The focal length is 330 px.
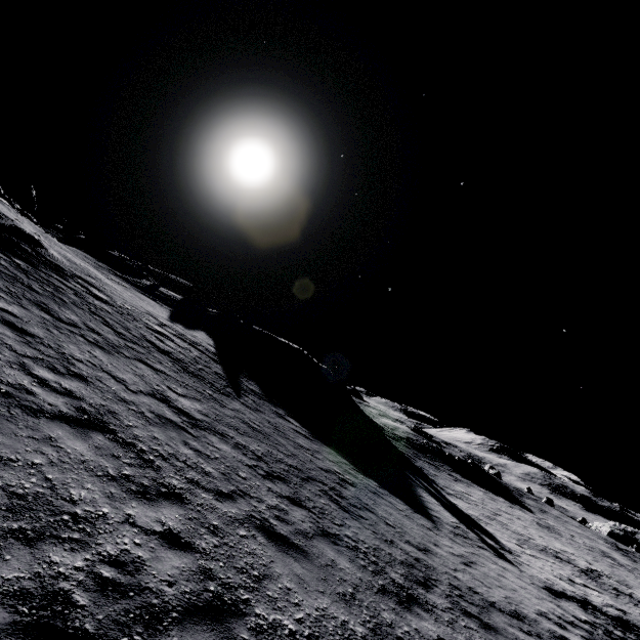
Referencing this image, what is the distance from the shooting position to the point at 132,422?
7.34 metres

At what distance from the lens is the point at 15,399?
570 centimetres

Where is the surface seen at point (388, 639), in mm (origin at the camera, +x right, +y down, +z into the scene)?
(1175, 5510, 5598)

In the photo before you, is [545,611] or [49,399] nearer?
[49,399]

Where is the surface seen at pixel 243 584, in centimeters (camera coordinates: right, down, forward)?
(-115, 395, 484)

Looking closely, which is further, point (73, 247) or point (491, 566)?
point (73, 247)

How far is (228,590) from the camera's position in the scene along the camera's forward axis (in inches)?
180

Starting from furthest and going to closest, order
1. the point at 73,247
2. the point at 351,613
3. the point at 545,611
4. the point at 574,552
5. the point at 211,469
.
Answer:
the point at 73,247
the point at 574,552
the point at 545,611
the point at 211,469
the point at 351,613

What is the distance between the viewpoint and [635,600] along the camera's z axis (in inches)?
800

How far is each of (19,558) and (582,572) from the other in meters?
29.9

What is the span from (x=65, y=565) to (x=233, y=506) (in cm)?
339

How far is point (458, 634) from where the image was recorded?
6985mm

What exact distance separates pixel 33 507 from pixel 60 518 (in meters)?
0.35

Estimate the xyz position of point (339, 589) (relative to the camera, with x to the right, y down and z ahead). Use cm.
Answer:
(36, 506, 610)

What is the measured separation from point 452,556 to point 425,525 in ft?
6.08

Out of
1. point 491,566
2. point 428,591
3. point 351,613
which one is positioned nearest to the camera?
point 351,613

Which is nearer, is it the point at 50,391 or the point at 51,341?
the point at 50,391

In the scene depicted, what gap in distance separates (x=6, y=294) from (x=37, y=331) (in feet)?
8.26

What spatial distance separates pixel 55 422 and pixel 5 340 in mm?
3257

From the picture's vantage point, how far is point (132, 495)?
5216mm

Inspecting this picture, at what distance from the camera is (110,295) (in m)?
19.6

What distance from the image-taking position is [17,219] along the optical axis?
20735 millimetres

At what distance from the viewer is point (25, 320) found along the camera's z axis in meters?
9.07
